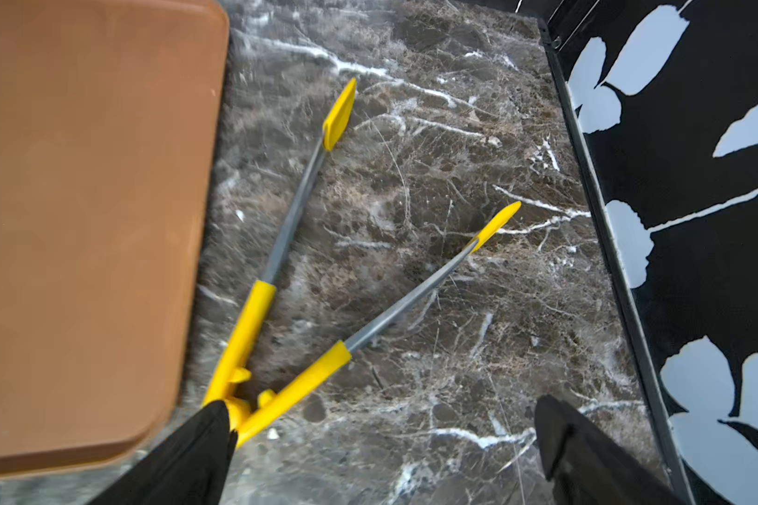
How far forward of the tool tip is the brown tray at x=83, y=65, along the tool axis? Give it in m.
Around 0.241 metres
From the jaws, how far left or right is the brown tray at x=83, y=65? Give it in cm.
26.5 centimetres left
